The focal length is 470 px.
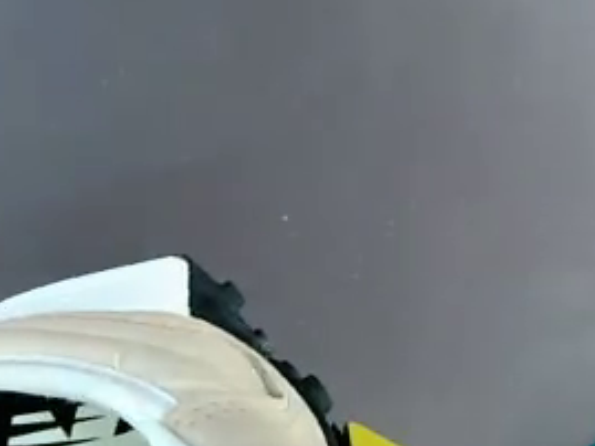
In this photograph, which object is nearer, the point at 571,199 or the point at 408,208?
the point at 408,208

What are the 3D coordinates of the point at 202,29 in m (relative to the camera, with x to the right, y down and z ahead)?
(-0.059, -0.119, 0.266)

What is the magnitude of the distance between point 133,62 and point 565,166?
31.8 centimetres

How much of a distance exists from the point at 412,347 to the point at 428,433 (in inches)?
2.76

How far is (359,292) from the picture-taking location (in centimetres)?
28.9

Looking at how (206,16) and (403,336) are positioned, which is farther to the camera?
(403,336)

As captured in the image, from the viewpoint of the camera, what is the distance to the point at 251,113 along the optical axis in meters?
0.273

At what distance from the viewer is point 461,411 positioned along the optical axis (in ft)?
1.010

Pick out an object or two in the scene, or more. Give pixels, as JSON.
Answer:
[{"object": "padded collar", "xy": [259, 433]}]

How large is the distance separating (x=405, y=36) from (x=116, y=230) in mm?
223

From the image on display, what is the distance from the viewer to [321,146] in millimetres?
282

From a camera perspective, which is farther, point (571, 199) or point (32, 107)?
point (571, 199)

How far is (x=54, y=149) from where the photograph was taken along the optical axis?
24.9 cm

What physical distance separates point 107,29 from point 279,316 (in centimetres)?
20.7

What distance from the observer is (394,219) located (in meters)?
0.293

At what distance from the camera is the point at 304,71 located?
27.9 cm

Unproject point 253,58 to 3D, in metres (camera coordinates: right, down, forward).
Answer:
(-0.027, -0.100, 0.273)

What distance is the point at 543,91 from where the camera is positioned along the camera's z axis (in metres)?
0.318
